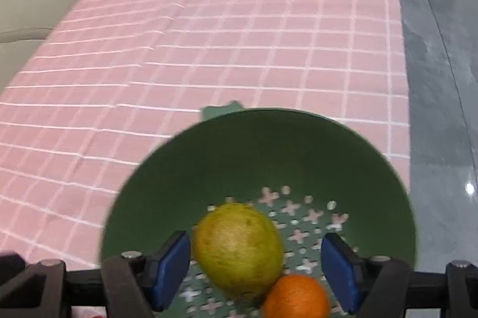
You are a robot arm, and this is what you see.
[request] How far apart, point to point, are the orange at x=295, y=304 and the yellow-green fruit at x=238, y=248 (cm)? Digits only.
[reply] 5.1
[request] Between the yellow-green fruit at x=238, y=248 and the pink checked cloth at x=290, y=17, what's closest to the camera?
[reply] yellow-green fruit
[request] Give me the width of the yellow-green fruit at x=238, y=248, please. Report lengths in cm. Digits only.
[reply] 5.6
